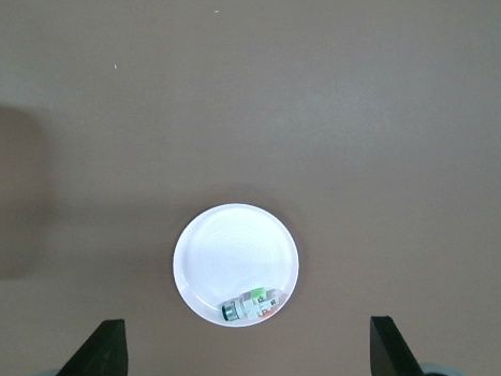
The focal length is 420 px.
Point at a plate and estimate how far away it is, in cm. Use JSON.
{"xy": [234, 250], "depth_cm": 62.4}
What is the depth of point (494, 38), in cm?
62.0
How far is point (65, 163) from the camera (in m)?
0.611
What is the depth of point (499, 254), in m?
0.642
